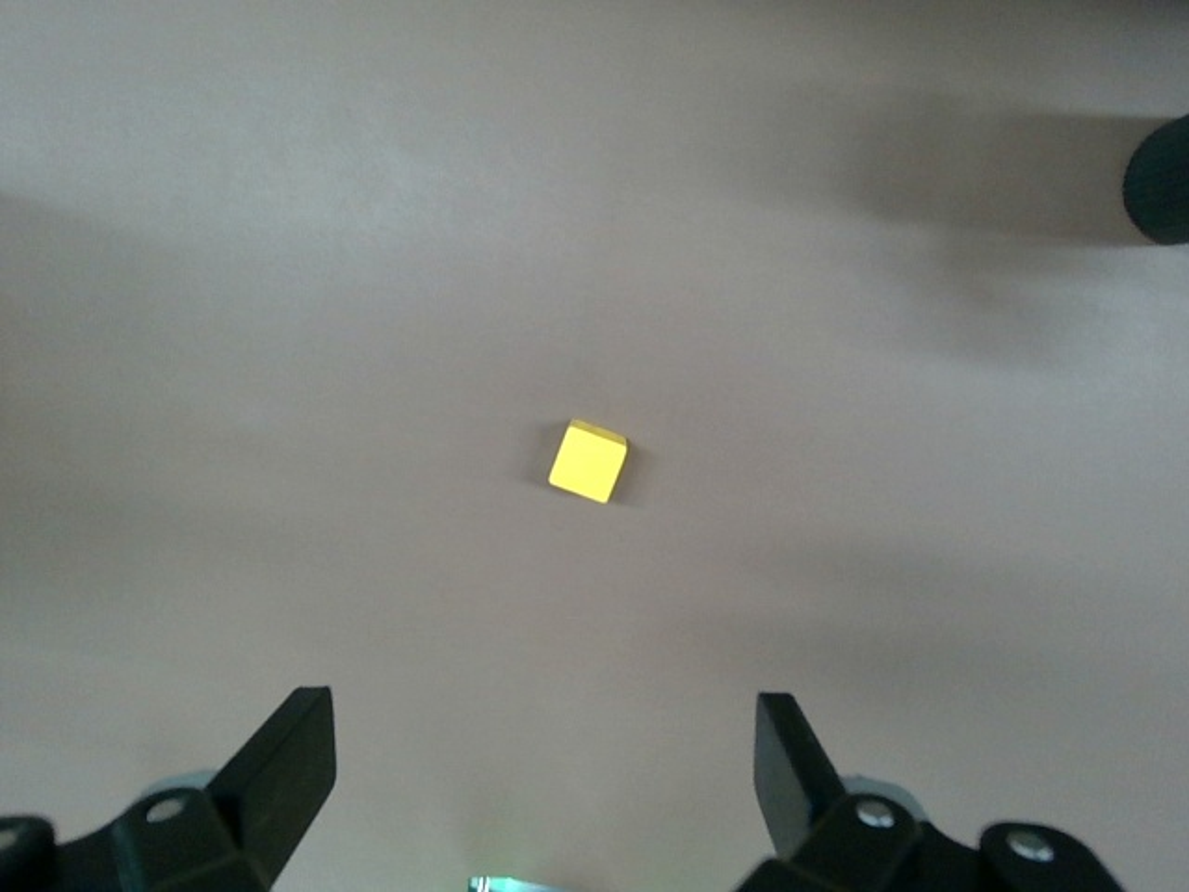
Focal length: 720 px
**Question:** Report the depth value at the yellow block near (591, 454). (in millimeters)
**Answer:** Approx. 567 millimeters.

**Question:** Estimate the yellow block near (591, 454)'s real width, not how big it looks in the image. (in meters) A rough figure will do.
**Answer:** Approx. 0.05 meters.

